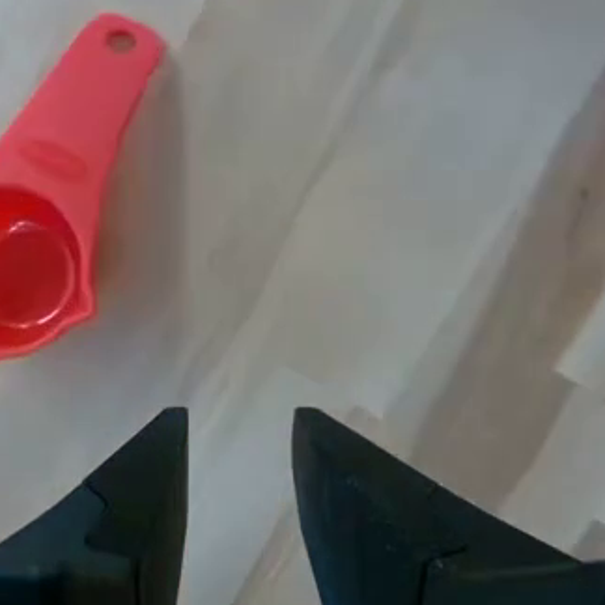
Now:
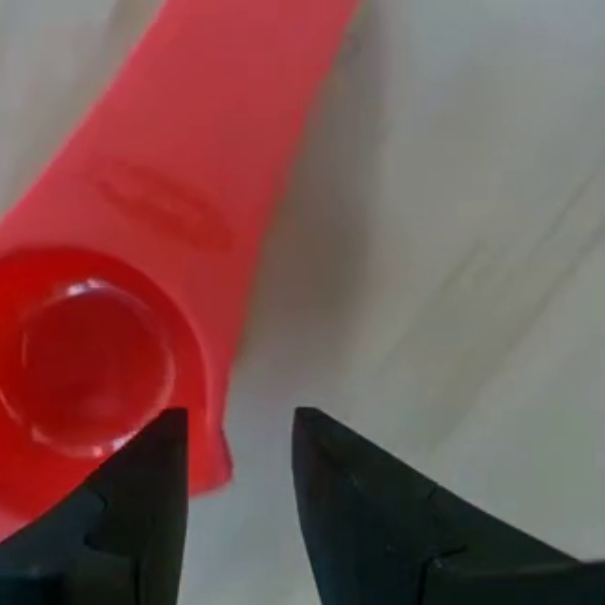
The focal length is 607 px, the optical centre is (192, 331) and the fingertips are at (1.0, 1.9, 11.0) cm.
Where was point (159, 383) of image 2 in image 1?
[65, 286]
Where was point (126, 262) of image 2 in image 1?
[40, 195]
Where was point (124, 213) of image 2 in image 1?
[37, 169]
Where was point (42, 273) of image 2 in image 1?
out of view
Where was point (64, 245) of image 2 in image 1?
[9, 185]
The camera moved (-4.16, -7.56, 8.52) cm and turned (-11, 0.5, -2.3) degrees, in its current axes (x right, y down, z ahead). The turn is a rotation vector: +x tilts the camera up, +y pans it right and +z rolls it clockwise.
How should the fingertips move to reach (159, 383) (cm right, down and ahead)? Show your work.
Same point in image 1: (65, 286)
Lens distortion: small
Corrected for the turn = (65, 286) rotated by (11, -0.5, 2.3) degrees = (59, 160)
Disparity in y = 160 - 383 = -223 px
Pixels from centre = 160 - 331 = -171 px
Depth = (focal length * move down - pixels from centre * move ahead) / disparity = (607 * (-7.56) - (-171) * 8.52) / (-223) = (-4588.92 - (-1456.92)) / (-223) = -3132 / (-223) = 14.0 cm
Right of the camera = (x - centre x) * depth / focal length = (159 - 192) * 14.0 / 607 = -0.8 cm
Down from the camera = (y - centre y) * depth / focal length = (383 - 331) * 14.0 / 607 = 1.2 cm
Offset = (right, down, depth) - fingertips = (-0.8, 1.2, 14.0) - (1.0, 1.9, 11.0) = (-1.8, -0.7, 3.0) cm
Would the fingertips close on that exact spot? no
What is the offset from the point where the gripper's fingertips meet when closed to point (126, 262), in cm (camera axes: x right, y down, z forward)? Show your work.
Same point in image 1: (40, 195)
Lens distortion: small
Corrected for the turn = (40, 195) rotated by (11, -0.5, 2.3) degrees = (32, 58)
Disparity in y = 58 - 262 = -204 px
Pixels from centre = 58 - 331 = -273 px
Depth = (focal length * move down - pixels from centre * move ahead) / disparity = (607 * (-7.56) - (-273) * 8.52) / (-204) = (-4588.92 - (-2325.96)) / (-204) = -2262.96 / (-204) = 11.1 cm
Right of the camera = (x - centre x) * depth / focal length = (126 - 192) * 11.1 / 607 = -1.2 cm
Down from the camera = (y - centre y) * depth / focal length = (262 - 331) * 11.1 / 607 = -1.3 cm
Offset = (right, down, depth) - fingertips = (-1.2, -1.3, 11.1) - (1.0, 1.9, 11.0) = (-2.2, -3.2, 0.1) cm
Would the fingertips close on that exact spot? no
